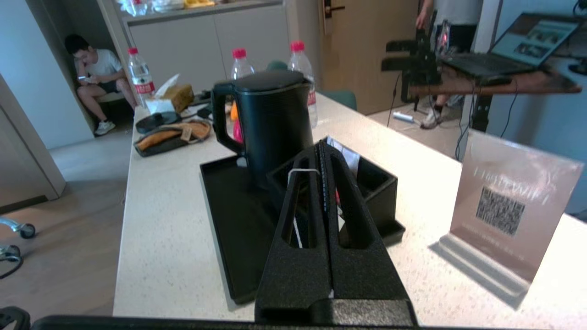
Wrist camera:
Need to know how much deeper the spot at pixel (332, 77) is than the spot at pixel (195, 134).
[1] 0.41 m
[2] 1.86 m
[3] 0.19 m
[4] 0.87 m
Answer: 2
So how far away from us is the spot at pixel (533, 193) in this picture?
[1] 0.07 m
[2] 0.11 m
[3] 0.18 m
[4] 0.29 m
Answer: 4
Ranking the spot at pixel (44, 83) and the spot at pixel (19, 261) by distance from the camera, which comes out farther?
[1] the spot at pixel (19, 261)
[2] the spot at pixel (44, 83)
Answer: 2
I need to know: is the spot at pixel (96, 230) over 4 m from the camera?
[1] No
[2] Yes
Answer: 1
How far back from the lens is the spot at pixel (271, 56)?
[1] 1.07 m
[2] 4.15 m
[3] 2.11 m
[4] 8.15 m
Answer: 3
